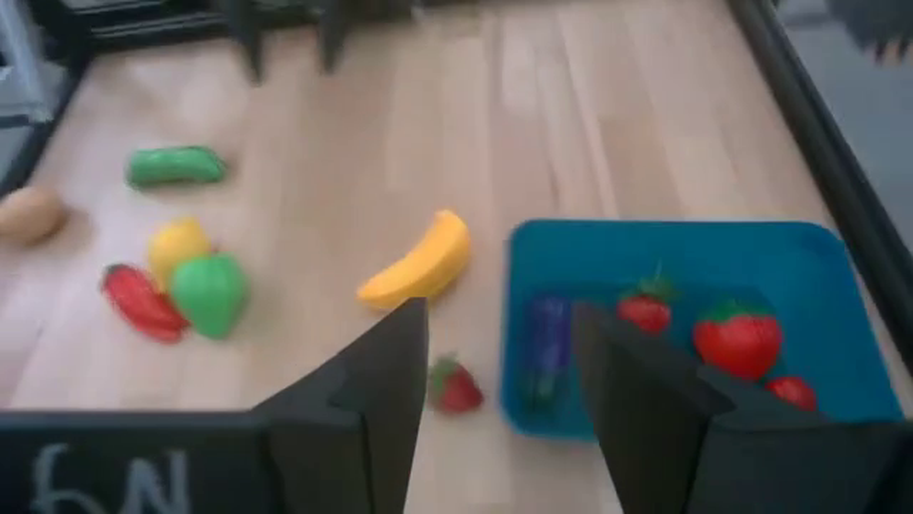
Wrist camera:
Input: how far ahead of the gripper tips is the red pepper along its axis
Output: 21.8 cm
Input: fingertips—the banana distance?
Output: 21.6 cm
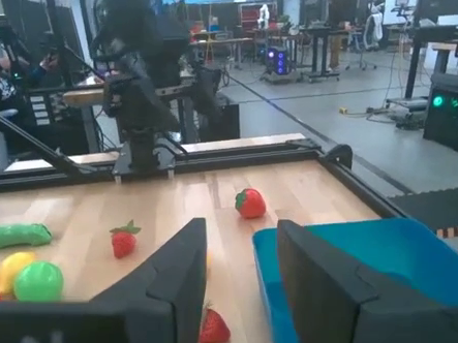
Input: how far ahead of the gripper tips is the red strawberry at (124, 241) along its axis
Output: 29.9 cm
